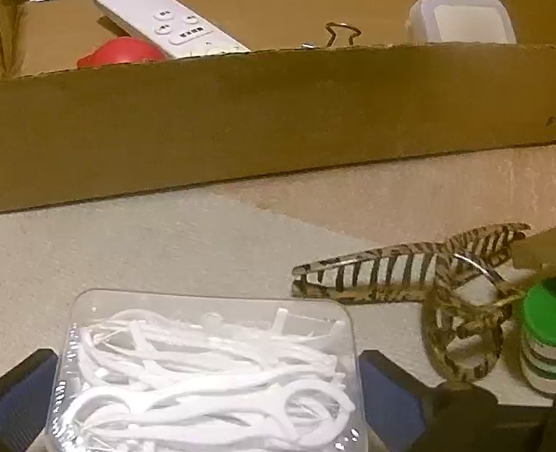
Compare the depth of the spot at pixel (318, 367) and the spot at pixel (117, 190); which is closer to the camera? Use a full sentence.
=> From the camera's viewpoint, the closer of the spot at pixel (318, 367) and the spot at pixel (117, 190) is the spot at pixel (318, 367).
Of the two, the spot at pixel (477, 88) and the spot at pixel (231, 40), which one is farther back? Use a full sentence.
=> In terms of distance to the camera, between the spot at pixel (477, 88) and the spot at pixel (231, 40) the larger belongs to the spot at pixel (231, 40).
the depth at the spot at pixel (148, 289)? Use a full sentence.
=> The distance from the camera to the spot at pixel (148, 289) is 7.7 in.
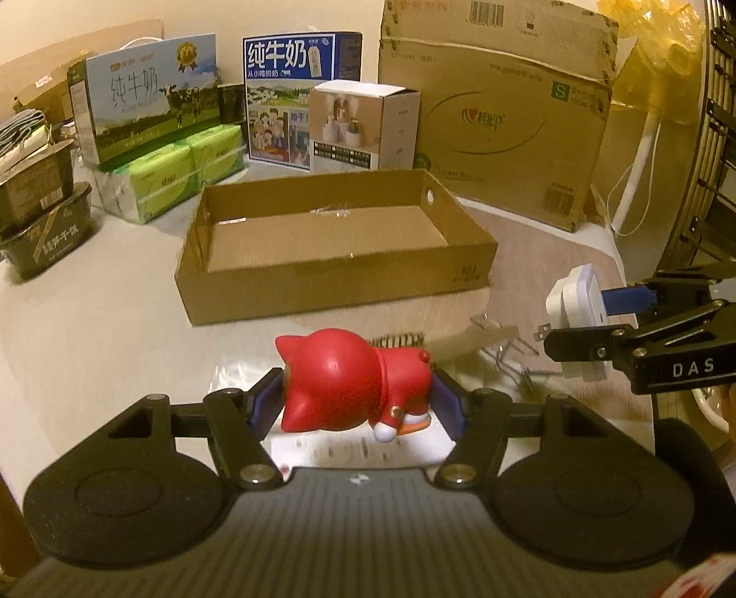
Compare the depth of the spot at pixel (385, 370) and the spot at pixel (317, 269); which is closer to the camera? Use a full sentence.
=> From the camera's viewpoint, the closer of the spot at pixel (385, 370) and the spot at pixel (317, 269) is the spot at pixel (385, 370).
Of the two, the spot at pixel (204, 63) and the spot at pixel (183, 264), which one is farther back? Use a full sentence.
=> In terms of distance to the camera, between the spot at pixel (204, 63) and the spot at pixel (183, 264) the larger belongs to the spot at pixel (204, 63).
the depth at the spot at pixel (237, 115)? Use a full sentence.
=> The distance from the camera to the spot at pixel (237, 115) is 25.3 in.
